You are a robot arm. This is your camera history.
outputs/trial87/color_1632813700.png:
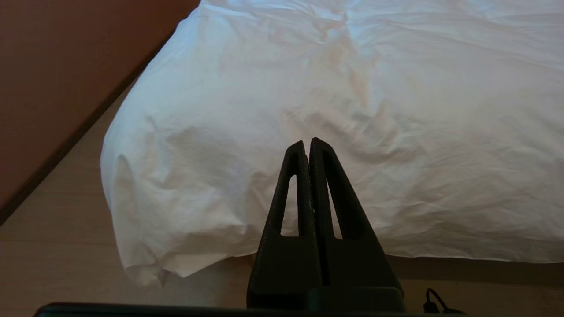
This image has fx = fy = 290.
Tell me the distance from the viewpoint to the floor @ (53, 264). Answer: 83.4 cm, roughly.
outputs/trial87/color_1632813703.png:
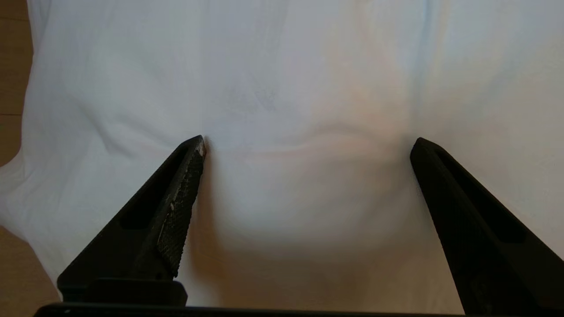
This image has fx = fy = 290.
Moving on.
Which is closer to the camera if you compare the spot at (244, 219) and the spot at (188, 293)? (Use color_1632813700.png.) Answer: That's the spot at (244, 219).
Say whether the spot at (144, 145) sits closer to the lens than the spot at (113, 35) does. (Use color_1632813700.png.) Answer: yes
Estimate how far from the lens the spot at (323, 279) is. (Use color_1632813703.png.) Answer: It's roughly 10.6 cm from the lens.
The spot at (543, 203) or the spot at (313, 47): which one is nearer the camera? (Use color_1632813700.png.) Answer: The closer one is the spot at (543, 203).
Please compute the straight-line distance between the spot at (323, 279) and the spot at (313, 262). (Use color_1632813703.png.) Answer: It comes to 0.7 cm.
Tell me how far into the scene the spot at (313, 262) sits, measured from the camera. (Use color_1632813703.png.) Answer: It's about 10.7 cm away.
